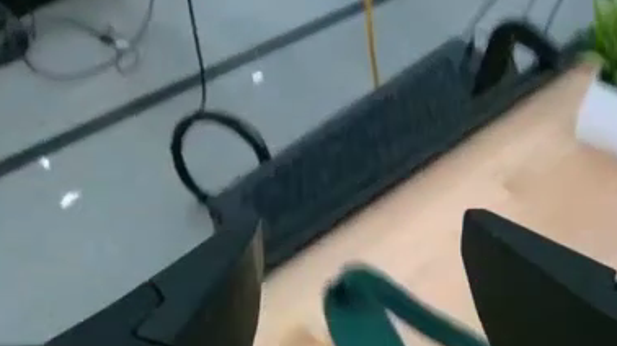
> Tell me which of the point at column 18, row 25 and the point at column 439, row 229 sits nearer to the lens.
The point at column 439, row 229
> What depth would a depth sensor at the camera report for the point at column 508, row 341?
Approximately 0.3 ft
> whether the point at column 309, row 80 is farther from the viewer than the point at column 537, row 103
Yes
